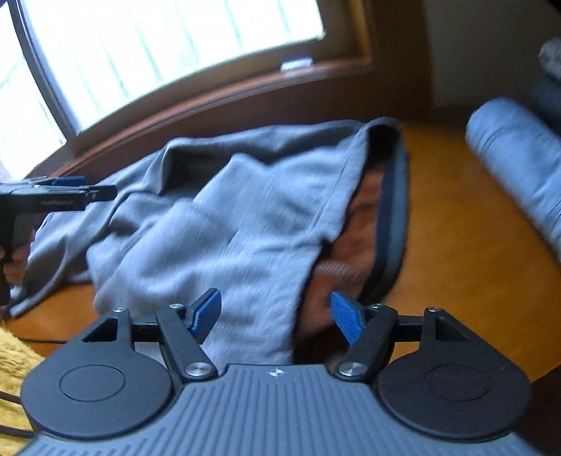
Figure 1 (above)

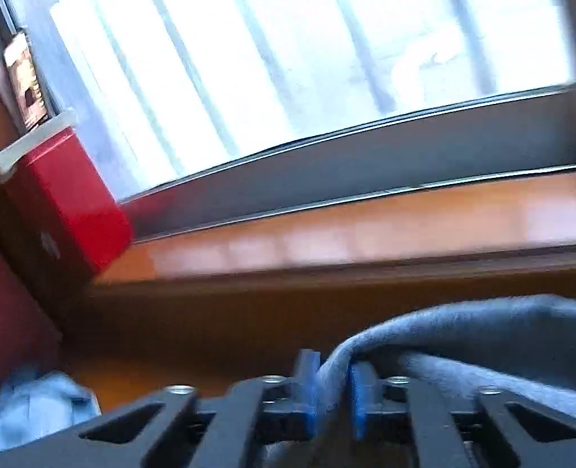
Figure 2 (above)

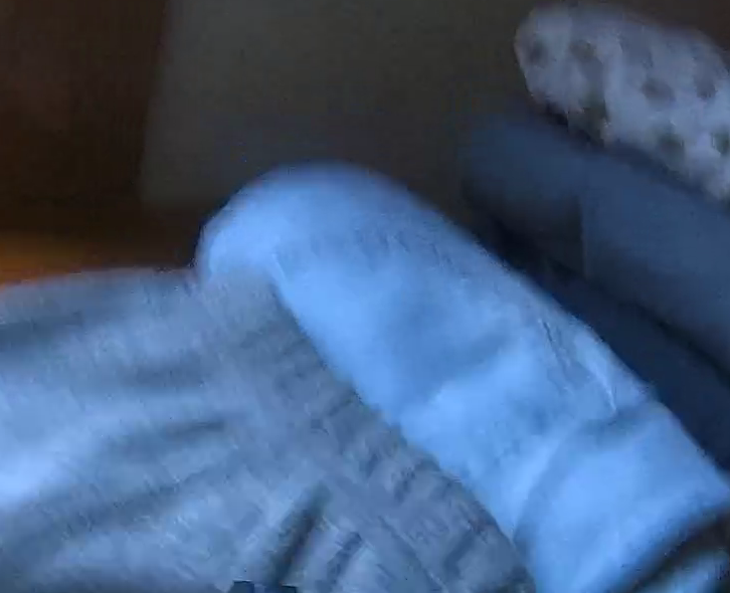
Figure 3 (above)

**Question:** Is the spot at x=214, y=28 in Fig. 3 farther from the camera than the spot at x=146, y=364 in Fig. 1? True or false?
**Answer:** true

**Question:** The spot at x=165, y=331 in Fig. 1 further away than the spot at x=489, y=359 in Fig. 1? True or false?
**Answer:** true

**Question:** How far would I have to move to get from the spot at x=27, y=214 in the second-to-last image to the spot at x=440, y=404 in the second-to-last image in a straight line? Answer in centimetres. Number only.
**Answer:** 57.5

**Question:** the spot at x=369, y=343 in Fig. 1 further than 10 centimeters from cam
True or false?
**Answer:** false

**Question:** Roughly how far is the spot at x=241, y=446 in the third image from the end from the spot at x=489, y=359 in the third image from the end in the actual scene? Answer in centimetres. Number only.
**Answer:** 6.8

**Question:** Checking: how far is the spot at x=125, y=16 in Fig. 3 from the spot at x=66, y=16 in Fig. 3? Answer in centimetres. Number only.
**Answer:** 2.7

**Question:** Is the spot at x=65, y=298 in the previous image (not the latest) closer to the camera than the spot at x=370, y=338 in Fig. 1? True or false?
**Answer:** false

